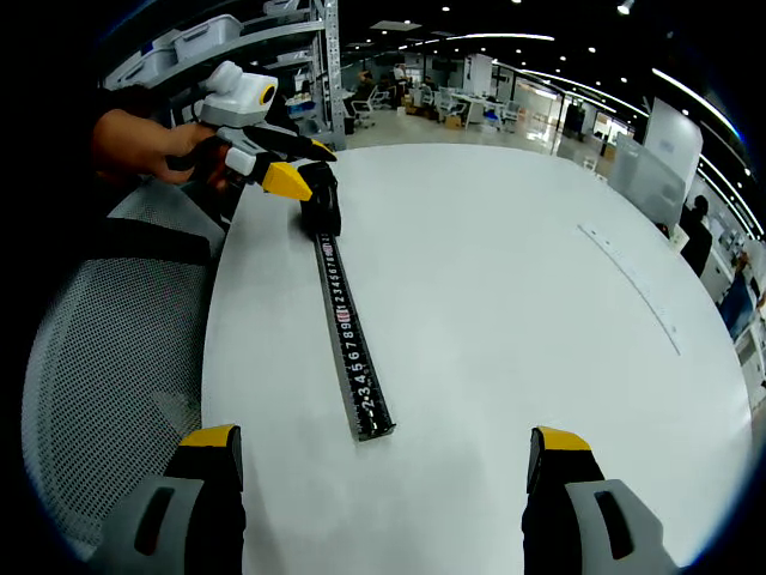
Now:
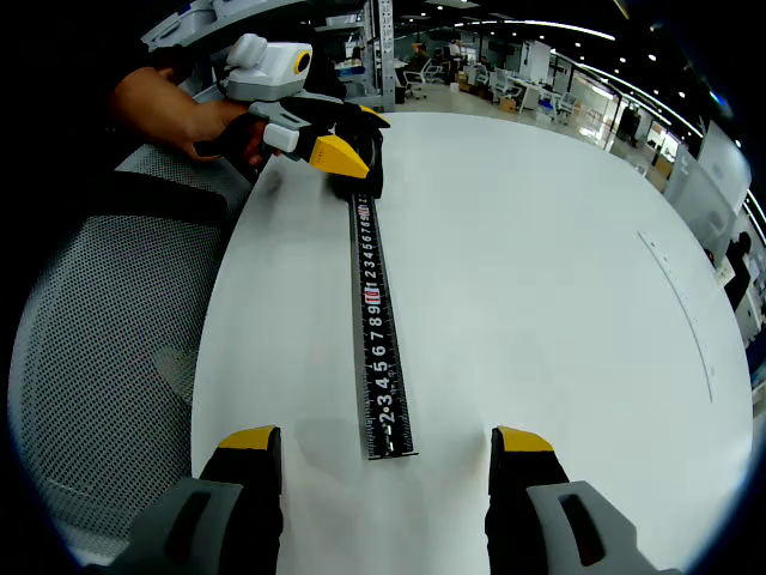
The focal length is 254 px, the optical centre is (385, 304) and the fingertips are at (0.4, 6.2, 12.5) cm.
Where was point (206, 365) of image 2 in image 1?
[207, 391]
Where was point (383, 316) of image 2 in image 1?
[354, 330]
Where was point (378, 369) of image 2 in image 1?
[356, 369]
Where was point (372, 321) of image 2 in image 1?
[346, 334]
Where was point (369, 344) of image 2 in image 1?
[345, 352]
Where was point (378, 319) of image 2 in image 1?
[350, 332]
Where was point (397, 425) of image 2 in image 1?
[377, 409]
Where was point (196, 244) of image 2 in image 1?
[187, 282]
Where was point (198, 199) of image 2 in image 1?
[184, 241]
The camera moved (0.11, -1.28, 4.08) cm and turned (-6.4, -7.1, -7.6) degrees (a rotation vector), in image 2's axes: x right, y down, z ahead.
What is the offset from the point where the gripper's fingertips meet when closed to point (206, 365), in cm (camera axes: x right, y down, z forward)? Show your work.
In image 1: (207, 391)
Lens distortion: too large to triangulate
Depth ~ 15.4 cm
Right of the camera ~ -13.6 cm
Down from the camera ~ 4.7 cm
Offset = (right, down, depth) - fingertips = (-13.6, 4.7, 15.4) - (0.4, 6.2, 12.5) = (-14.0, -1.5, 2.9) cm
Between the fingers? no
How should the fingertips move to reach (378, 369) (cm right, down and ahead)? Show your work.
In image 1: (356, 369)
Lens distortion: small
Corrected for the turn = (356, 369) rotated by (6.4, 7.1, 7.6) degrees = (382, 337)
Shift in y = 337 - 369 = -32 px
Pixels from centre = 337 - 304 = 33 px
Depth = (focal length * move down - pixels from centre * move ahead) / shift = (254 * (-1.28) - 33 * 4.08) / (-32) = (-325.12 - 134.64) / (-32) = -459.76 / (-32) = 14.4 cm
Right of the camera = (x - centre x) * depth / focal length = (378 - 385) * 14.4 / 254 = -0.4 cm
Down from the camera = (y - centre y) * depth / focal length = (369 - 304) * 14.4 / 254 = 3.7 cm
Offset = (right, down, depth) - fingertips = (-0.4, 3.7, 14.4) - (0.4, 6.2, 12.5) = (-0.8, -2.5, 1.9) cm
Between the fingers? no
